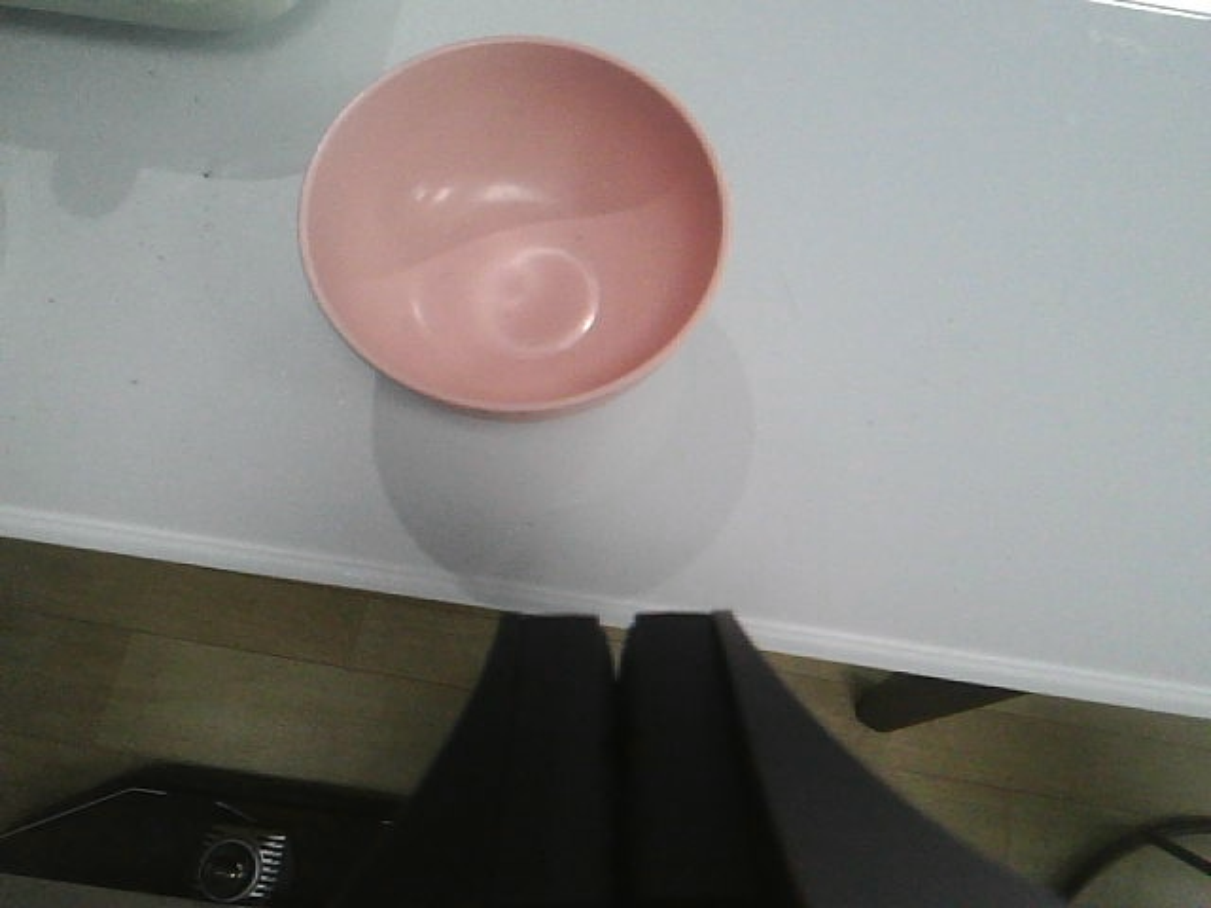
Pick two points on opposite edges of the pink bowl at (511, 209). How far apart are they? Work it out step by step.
Physical size ≈ 13.4 cm
Opposite edges: (299, 226), (723, 226)
Size in pixels = 723 - 299 = 424 px
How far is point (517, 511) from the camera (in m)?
0.326
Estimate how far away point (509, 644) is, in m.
0.099
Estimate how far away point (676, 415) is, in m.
0.340
